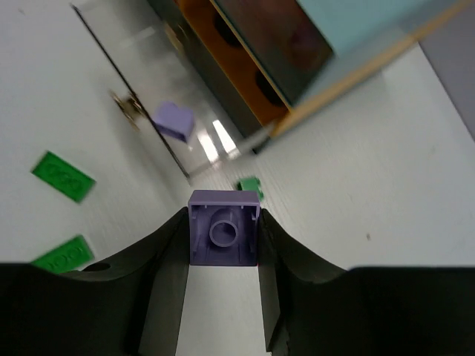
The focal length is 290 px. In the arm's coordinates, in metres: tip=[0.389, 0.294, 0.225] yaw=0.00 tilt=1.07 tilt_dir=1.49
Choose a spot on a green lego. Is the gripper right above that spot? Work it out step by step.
Green lego: pixel (251, 183)
Where the gripper would land: (225, 214)
Error right in the image: about 0.046 m
Error up in the image: about 0.048 m
Image right, in the arm's axes = (cos(yaw), sin(yaw)) = (cos(0.00), sin(0.00)) = (1.000, 0.000)
Image up, in the arm's axes = (-sin(yaw), cos(yaw)) = (0.000, 1.000)
Move = error right * image right + error up * image up = 0.046 * (1.000, 0.000) + 0.048 * (0.000, 1.000) = (0.046, 0.048) m
Goal = tip + move = (0.389, 0.294) + (0.046, 0.048) = (0.435, 0.342) m
Length of the move = sqrt(0.046^2 + 0.048^2) = 0.066 m
Lined up (within 0.02 m)? 0.066 >= 0.02, so no
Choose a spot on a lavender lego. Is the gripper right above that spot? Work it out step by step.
Lavender lego: pixel (174, 122)
Where the gripper would land: (225, 214)
Error right in the image: about -0.037 m
Error up in the image: about 0.084 m
Image right, in the arm's axes = (cos(yaw), sin(yaw)) = (cos(0.00), sin(0.00)) = (1.000, 0.000)
Image up, in the arm's axes = (-sin(yaw), cos(yaw)) = (0.000, 1.000)
Move = error right * image right + error up * image up = -0.037 * (1.000, 0.000) + 0.084 * (0.000, 1.000) = (-0.037, 0.084) m
Goal = tip + move = (0.389, 0.294) + (-0.037, 0.084) = (0.352, 0.378) m
Length of the move = sqrt((-0.037)^2 + 0.084^2) = 0.092 m
Lined up (within 0.02 m)? 0.092 >= 0.02, so no
